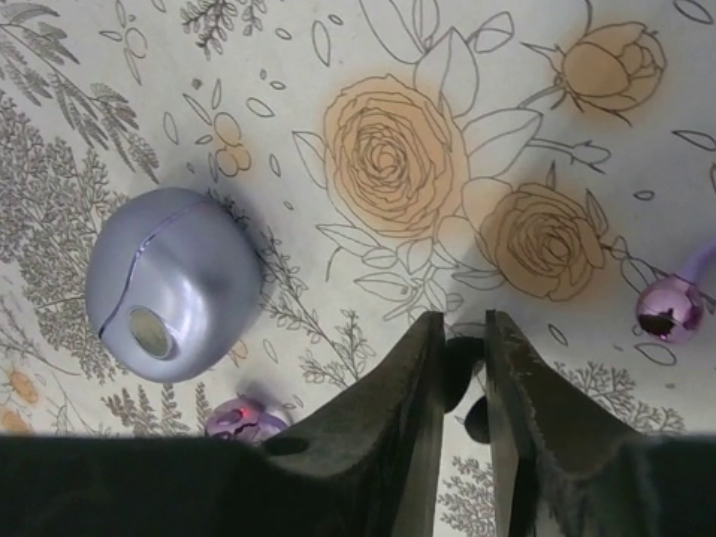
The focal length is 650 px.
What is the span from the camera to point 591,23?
0.366ft

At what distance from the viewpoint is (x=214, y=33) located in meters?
0.169

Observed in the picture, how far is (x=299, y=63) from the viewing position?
15.6 cm

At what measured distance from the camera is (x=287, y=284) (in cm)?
19.0

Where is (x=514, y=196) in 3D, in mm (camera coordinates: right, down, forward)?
(34, -15, 135)

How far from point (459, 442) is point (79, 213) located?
152 mm

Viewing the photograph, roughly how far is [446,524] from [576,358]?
0.254 ft

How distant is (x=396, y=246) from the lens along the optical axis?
0.160 m

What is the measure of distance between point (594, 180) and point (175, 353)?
122 millimetres

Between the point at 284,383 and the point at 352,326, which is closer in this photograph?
the point at 352,326

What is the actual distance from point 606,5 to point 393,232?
0.073 metres

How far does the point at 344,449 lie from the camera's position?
74mm

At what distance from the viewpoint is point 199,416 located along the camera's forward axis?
24.7 cm

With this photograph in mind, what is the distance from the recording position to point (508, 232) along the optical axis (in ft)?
0.458

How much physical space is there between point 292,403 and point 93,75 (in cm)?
11.5

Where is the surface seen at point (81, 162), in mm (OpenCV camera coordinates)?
(-88, -35, 226)

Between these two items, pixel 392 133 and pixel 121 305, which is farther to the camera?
pixel 121 305

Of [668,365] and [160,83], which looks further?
[160,83]

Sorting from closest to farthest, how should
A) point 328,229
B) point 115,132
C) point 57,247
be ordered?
1. point 328,229
2. point 115,132
3. point 57,247

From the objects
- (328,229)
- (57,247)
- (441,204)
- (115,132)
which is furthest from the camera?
(57,247)

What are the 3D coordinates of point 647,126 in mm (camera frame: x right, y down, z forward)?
(54, -26, 112)

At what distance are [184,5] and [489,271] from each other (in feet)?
0.338

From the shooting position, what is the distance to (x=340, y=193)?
165 mm
